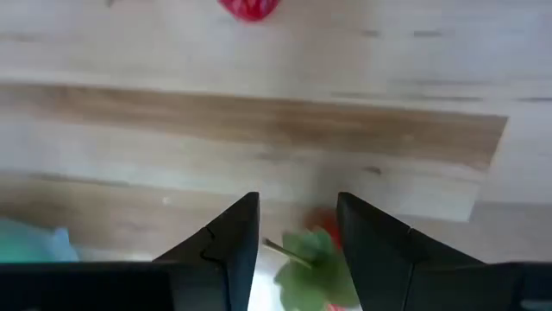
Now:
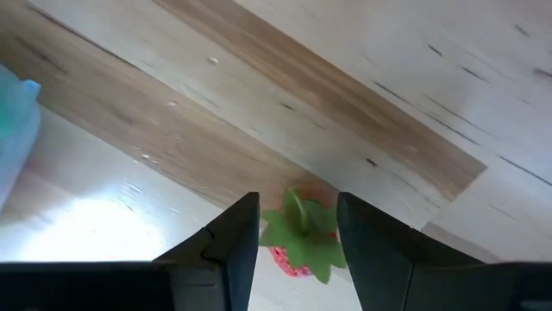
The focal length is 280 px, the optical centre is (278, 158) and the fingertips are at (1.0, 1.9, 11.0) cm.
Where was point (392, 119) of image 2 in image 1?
[371, 119]
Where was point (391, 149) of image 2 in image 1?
[387, 148]
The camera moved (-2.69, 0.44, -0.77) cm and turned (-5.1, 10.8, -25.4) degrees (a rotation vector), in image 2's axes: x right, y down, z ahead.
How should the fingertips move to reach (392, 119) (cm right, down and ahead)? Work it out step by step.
Same point in image 1: (371, 119)
Lens distortion: small
Without the rotation = (371, 119) rotated by (5.1, -10.8, 25.4) degrees = (330, 128)
Disparity in x = 330 - 392 = -62 px
Pixels from centre = 330 - 278 = 52 px
Depth = (focal length * move right - pixels from centre * move ahead) / disparity = (280 * (-2.69) - 52 * (-0.77)) / (-62) = (-753.2 - (-40.04)) / (-62) = -713.16 / (-62) = 11.5 cm
Right of the camera = (x - centre x) * depth / focal length = (392 - 278) * 11.5 / 280 = 4.7 cm
Down from the camera = (y - centre y) * depth / focal length = (119 - 158) * 11.5 / 280 = -1.6 cm
Offset = (right, down, depth) - fingertips = (4.7, -1.6, 11.5) - (1.0, 1.9, 11.0) = (3.7, -3.5, 0.5) cm
Between the fingers? no
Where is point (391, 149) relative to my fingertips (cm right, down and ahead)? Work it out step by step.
Same point in image 1: (387, 148)
Lens distortion: small
Without the rotation = (387, 148) rotated by (5.1, -10.8, 25.4) degrees = (331, 159)
Disparity in x = 331 - 391 = -60 px
Pixels from centre = 331 - 278 = 53 px
Depth = (focal length * move right - pixels from centre * move ahead) / disparity = (280 * (-2.69) - 53 * (-0.77)) / (-60) = (-753.2 - (-40.81)) / (-60) = -712.39 / (-60) = 11.9 cm
Right of the camera = (x - centre x) * depth / focal length = (391 - 278) * 11.9 / 280 = 4.8 cm
Down from the camera = (y - centre y) * depth / focal length = (149 - 158) * 11.9 / 280 = -0.4 cm
Offset = (right, down, depth) - fingertips = (4.8, -0.4, 11.9) - (1.0, 1.9, 11.0) = (3.8, -2.3, 0.9) cm
Between the fingers? no
